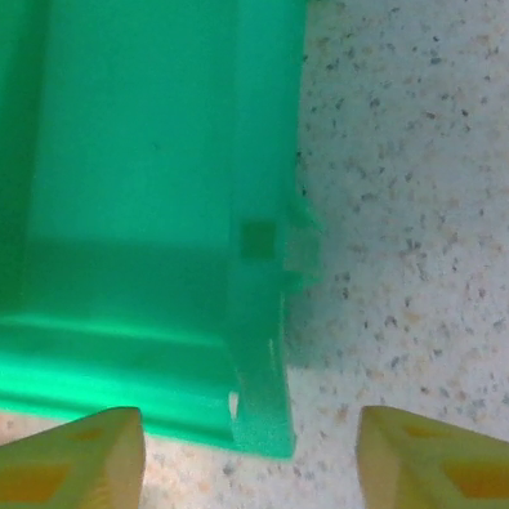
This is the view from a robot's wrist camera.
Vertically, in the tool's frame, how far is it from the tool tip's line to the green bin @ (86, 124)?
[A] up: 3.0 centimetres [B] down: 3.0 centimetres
A
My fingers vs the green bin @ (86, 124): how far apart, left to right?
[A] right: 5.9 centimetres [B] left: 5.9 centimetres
B
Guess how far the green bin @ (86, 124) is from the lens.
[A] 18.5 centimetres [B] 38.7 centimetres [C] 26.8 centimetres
A
